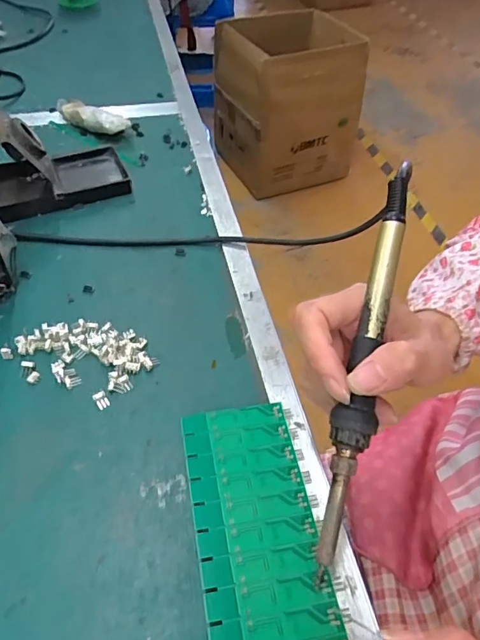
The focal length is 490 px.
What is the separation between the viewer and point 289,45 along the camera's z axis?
1779 mm

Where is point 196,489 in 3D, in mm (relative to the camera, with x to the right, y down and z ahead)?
(-24, 92, 266)

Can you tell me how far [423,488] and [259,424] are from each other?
0.224m

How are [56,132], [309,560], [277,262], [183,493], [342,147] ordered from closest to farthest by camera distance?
[309,560], [183,493], [56,132], [277,262], [342,147]

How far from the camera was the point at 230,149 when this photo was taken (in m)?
1.783

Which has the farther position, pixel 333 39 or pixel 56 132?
pixel 333 39

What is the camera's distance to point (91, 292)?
0.379 metres

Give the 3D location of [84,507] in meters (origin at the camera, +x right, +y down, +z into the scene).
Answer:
(-0.087, 0.104, 0.272)

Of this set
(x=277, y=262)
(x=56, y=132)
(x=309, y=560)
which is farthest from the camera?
(x=277, y=262)

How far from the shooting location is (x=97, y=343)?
1.117ft

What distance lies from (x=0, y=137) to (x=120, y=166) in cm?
11.7

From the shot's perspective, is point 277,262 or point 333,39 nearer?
point 277,262

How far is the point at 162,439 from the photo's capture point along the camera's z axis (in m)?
0.299

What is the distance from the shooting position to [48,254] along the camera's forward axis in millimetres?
408

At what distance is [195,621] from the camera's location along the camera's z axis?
232mm

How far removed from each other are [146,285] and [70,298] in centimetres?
5.8

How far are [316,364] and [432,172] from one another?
196.9cm

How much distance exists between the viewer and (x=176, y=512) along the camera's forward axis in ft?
0.881

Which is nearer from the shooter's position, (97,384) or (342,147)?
(97,384)

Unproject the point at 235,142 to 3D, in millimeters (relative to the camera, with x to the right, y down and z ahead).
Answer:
(-17, -626, 1721)

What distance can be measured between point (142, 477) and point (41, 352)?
118 millimetres

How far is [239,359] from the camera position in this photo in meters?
0.340

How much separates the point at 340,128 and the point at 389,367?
5.473 feet
